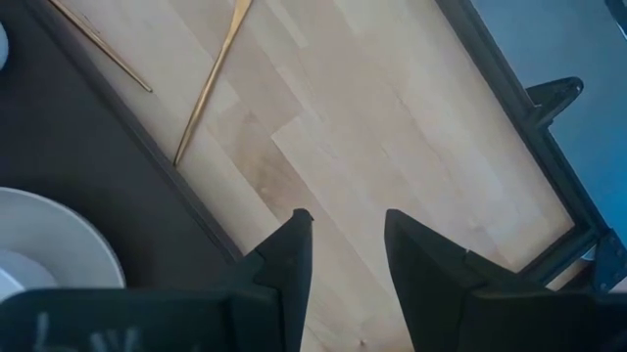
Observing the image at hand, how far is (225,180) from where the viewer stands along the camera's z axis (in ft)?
1.088

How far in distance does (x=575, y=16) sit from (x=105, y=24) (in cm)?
51.2

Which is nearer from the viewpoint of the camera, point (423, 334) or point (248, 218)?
point (423, 334)

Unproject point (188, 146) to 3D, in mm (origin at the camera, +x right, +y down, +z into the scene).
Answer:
(-128, -31, 325)

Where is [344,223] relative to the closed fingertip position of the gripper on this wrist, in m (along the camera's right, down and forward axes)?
(0.024, 0.034, 0.242)

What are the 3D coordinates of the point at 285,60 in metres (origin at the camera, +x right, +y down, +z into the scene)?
(-0.029, -0.122, 0.333)

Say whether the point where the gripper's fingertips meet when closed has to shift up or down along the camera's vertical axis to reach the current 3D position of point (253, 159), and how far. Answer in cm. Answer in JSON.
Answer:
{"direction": "up", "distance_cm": 3.6}

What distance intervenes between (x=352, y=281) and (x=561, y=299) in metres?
0.332

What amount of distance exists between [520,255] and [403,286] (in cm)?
37.4

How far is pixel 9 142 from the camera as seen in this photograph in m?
0.300

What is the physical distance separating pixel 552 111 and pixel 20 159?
0.542 meters

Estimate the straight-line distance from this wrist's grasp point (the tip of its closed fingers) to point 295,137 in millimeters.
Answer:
239

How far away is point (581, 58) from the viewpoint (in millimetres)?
365

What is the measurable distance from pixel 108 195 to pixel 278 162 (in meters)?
0.173

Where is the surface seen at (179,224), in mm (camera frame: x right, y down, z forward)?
(-137, 50, 324)

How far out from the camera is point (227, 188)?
332 millimetres

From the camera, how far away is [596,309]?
35 millimetres

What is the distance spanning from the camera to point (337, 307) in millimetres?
355

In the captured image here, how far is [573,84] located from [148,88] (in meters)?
0.448

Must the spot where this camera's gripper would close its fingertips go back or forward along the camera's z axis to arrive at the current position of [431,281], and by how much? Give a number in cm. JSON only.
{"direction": "back", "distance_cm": 3.6}

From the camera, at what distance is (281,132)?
33.6 centimetres

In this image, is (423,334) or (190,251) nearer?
(423,334)

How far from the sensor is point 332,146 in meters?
0.344

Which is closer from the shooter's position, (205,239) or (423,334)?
(423,334)

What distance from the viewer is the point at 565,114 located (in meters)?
0.357
